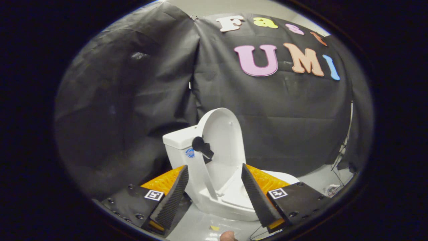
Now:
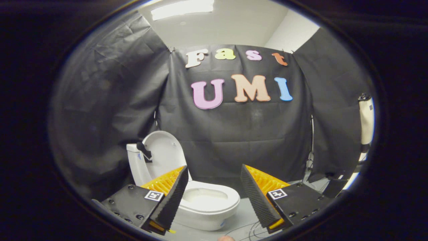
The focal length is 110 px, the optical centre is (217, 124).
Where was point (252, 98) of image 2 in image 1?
[308, 70]
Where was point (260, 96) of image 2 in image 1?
[315, 70]
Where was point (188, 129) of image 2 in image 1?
[237, 102]
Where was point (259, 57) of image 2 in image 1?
[301, 32]
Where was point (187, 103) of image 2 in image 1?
[231, 70]
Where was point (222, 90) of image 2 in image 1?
[275, 57]
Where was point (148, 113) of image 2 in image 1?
[183, 84]
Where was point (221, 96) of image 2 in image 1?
[276, 63]
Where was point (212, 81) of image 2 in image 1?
[261, 46]
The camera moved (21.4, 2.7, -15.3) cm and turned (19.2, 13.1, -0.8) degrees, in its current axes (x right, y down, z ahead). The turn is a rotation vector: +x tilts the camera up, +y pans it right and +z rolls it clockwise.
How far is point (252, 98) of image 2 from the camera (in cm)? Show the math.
Same point in image 1: (308, 70)
Lens distortion: too large to triangulate
Depth ≈ 88.3 cm
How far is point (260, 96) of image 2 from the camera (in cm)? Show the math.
Same point in image 1: (315, 70)
Lens distortion: too large to triangulate
Depth ≈ 88.3 cm
